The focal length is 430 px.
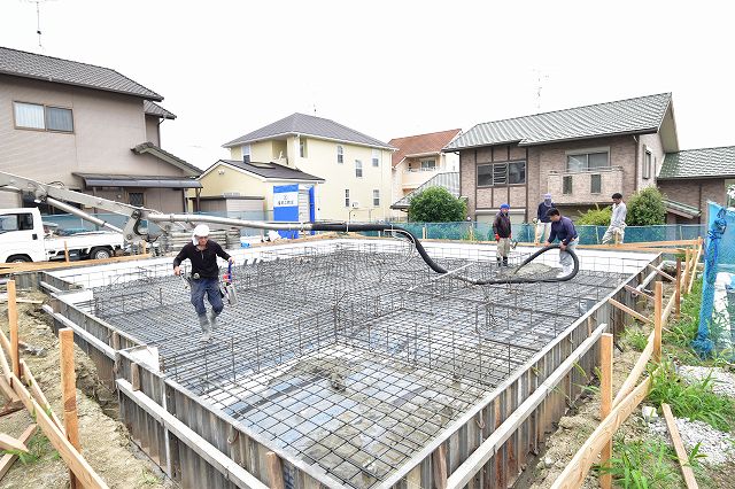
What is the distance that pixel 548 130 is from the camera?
1706cm

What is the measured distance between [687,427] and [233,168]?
20846 millimetres

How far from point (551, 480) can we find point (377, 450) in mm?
1188

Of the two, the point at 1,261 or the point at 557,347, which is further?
the point at 1,261

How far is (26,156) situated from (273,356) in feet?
48.9

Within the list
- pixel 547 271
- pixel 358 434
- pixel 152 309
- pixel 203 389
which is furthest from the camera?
pixel 547 271

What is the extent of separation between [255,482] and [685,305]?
6.70 m

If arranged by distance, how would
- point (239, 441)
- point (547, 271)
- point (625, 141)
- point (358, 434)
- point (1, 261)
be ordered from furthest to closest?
1. point (625, 141)
2. point (1, 261)
3. point (547, 271)
4. point (358, 434)
5. point (239, 441)

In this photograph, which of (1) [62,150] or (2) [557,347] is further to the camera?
(1) [62,150]

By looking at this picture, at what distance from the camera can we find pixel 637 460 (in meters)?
2.96

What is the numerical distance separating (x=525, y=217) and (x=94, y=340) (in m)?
15.9

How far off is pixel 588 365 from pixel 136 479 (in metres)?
4.30

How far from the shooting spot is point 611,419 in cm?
276

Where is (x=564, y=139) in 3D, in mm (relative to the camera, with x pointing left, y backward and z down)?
(-7155, -15734, -3817)

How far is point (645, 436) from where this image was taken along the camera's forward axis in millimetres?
3377

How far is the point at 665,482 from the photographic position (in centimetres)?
285

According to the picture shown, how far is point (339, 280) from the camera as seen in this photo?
8711 mm

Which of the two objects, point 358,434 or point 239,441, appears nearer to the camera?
point 239,441

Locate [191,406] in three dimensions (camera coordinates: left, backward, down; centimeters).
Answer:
(122, -300, 113)

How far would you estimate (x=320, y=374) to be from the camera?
4.34 meters

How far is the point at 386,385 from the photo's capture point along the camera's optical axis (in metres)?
4.11

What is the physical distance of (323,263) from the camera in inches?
415

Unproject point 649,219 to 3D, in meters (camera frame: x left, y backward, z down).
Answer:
(-8.49, -13.05, -0.74)
